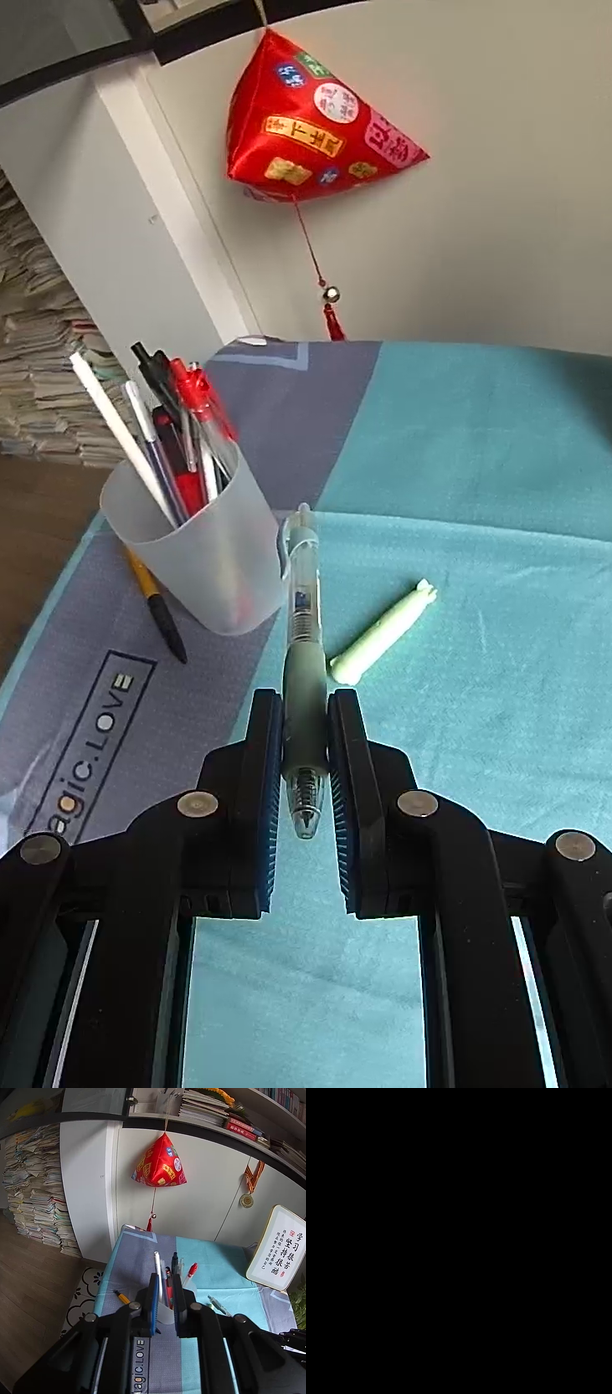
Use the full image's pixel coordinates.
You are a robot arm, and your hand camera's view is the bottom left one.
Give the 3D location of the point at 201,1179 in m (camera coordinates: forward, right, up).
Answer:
(0.519, 0.190, 0.249)

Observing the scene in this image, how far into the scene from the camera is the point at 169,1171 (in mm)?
404

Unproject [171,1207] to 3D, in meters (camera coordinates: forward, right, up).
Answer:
(0.631, 0.080, 0.150)

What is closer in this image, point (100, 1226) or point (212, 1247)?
point (212, 1247)

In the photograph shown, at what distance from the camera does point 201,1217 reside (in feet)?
2.110

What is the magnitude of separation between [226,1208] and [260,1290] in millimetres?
396

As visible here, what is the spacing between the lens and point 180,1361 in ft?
0.676

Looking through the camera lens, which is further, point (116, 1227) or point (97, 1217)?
point (116, 1227)

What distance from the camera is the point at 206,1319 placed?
63 mm

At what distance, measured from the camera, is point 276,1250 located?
30.8 cm

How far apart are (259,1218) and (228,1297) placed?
0.505 m

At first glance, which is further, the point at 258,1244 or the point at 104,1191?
the point at 104,1191

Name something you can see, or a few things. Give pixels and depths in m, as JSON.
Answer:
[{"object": "cup", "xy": [167, 1314], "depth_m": 0.223}, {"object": "red pyramid ornament", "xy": [159, 1161], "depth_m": 0.386}]

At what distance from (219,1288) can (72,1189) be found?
27.03 inches

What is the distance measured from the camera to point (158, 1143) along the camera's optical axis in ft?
1.312

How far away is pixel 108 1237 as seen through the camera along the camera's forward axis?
73.4 cm

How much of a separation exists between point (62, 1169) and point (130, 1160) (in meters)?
0.314

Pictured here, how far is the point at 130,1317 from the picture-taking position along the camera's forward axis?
0.069 metres
